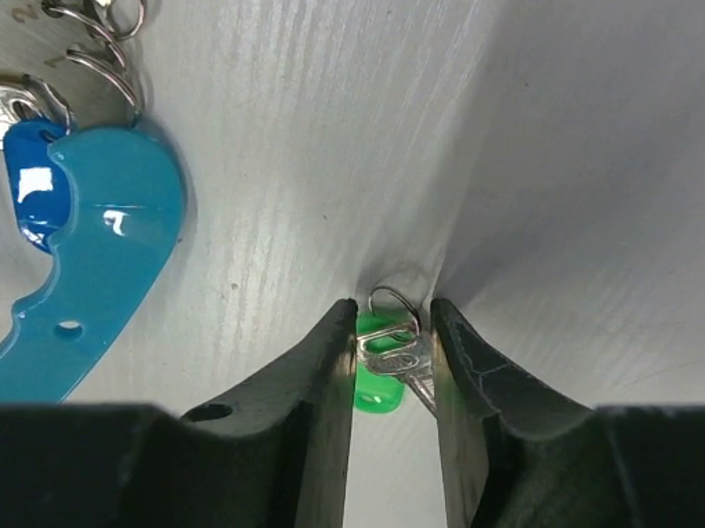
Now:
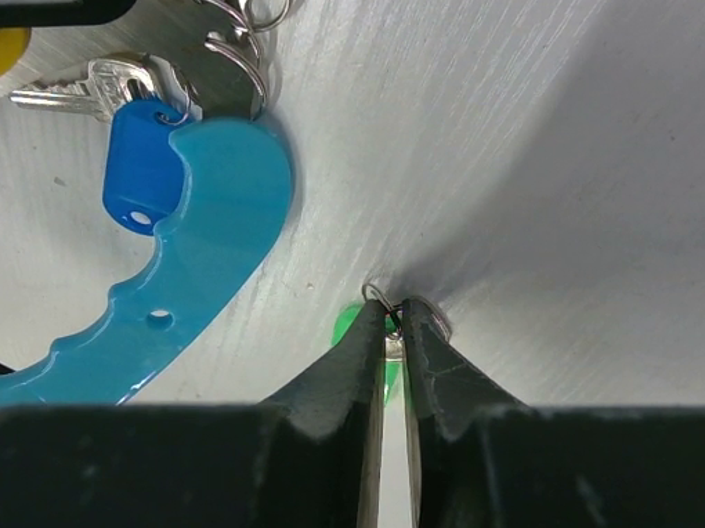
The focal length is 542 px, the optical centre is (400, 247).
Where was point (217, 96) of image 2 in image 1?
[92, 107]
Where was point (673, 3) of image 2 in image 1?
out of view
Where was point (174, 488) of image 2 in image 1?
on the gripper
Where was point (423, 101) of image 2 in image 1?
[288, 88]
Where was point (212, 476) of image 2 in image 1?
on the gripper
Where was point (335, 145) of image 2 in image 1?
[219, 144]
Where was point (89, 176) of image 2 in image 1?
[1, 206]
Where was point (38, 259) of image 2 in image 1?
out of view
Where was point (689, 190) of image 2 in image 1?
[552, 142]
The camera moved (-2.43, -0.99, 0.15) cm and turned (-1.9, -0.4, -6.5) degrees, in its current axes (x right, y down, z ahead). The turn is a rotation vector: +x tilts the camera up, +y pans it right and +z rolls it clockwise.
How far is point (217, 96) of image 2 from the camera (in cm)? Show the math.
In image 1: (92, 107)
Lens distortion: small
Corrected for the turn = (92, 107) rotated by (1.9, 0.4, 6.5) degrees = (113, 54)
Disparity in x = 113 - 217 = -104 px
Pixels from centre = 113 - 400 = -287 px
Depth = (focal length * move right - pixels from centre * move ahead) / disparity = (542 * (-2.43) - (-287) * 0.15) / (-104) = (-1317.06 - (-43.05)) / (-104) = -1274.01 / (-104) = 12.3 cm
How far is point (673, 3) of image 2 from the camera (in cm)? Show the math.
In image 1: out of view, so can't triangulate
Depth ≈ 9.1 cm
